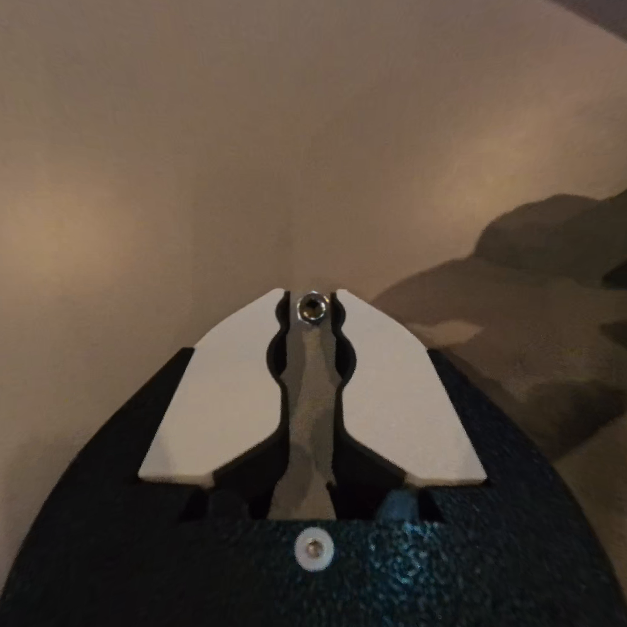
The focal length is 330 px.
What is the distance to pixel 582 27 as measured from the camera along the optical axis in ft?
0.609

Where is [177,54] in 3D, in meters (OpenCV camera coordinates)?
(-0.071, -0.136, 0.177)

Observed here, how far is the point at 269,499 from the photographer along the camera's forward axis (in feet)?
0.569

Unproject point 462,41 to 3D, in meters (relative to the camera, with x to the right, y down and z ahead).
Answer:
(0.080, -0.147, 0.183)

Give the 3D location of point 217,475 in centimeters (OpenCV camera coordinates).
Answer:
(-1.8, 3.1, 6.3)

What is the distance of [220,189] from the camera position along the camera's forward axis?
17.7cm

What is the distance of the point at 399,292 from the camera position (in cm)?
18.0

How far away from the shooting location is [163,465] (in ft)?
0.211

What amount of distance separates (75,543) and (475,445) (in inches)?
2.93

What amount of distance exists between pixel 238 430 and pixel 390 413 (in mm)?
34

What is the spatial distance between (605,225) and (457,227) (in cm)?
8.2

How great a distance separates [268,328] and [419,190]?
5.01 inches

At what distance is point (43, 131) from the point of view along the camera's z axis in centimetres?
17.4

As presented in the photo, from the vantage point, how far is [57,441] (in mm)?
170

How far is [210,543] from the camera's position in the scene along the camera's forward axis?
0.163 ft

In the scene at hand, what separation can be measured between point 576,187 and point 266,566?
0.228m

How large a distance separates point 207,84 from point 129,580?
20.8 cm

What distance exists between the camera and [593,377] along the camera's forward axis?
0.182m
